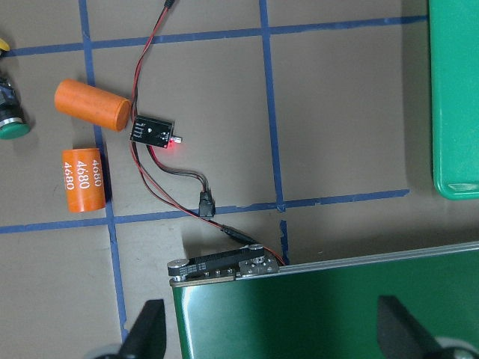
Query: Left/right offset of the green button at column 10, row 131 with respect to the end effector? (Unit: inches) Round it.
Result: 12in to the left
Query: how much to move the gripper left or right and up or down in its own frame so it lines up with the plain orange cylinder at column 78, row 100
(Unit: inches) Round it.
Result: 8in to the left; 5in up
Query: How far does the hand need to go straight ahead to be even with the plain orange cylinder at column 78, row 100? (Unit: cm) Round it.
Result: ~28cm
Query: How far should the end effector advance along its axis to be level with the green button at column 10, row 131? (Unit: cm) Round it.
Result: ~29cm
